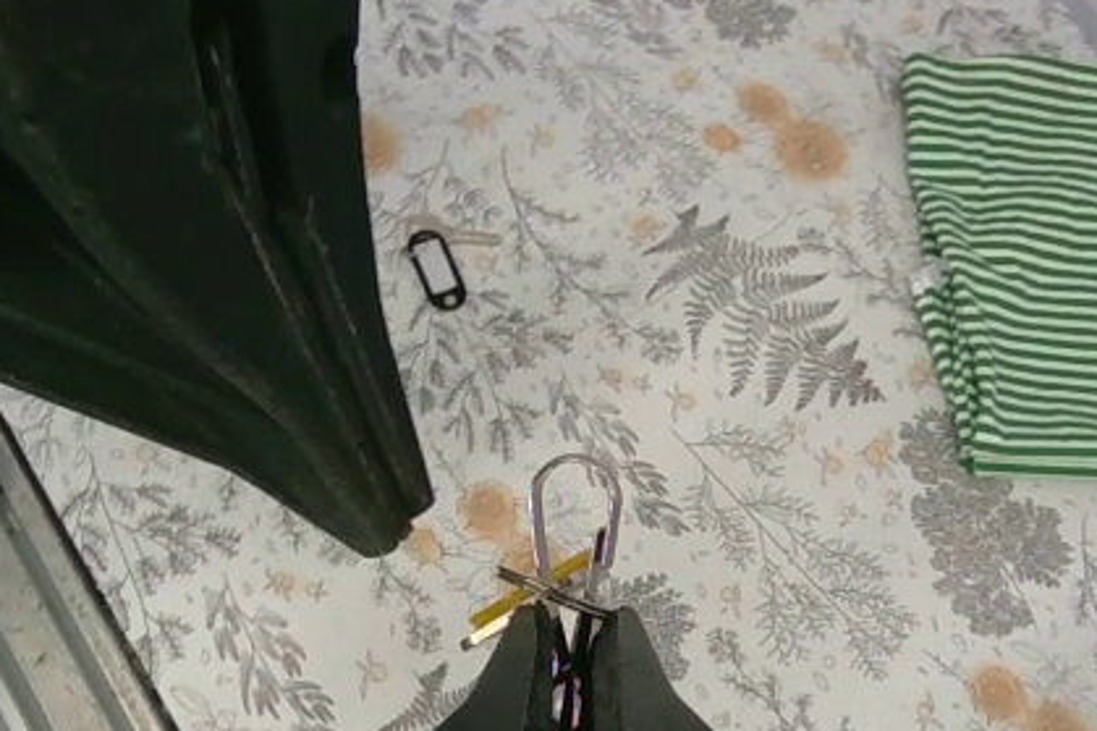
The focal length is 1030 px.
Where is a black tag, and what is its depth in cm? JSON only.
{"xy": [435, 268], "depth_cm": 55.5}
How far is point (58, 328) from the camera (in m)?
0.135
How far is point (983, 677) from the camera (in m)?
0.539
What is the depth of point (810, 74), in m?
0.636
